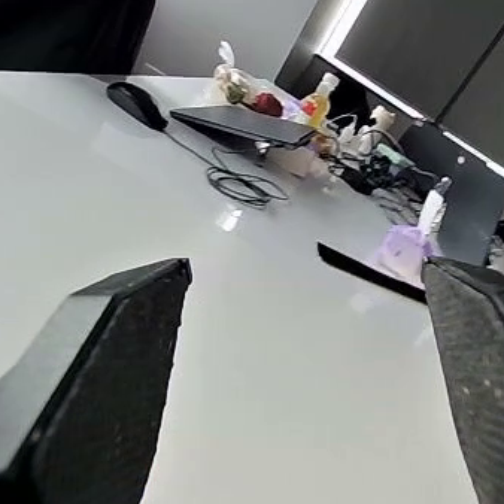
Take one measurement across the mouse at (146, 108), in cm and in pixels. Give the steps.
Actual size ≈ 10.9 cm
Edges: (110, 83), (168, 123)
Apparent size = √((168 - 110)² + (123 - 83)²) = 70 px
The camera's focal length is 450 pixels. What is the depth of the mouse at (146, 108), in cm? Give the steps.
Depth = focal length · actual size / apparent size = 450 · 10.9 / 70 = 70.1 cm
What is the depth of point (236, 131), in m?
0.790
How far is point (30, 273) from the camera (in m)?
0.310
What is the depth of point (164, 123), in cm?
71.3
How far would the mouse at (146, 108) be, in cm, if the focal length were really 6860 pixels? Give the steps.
Depth = focal length · actual size / apparent size = 6860 · 10.9 / 70 = 1068.2 cm
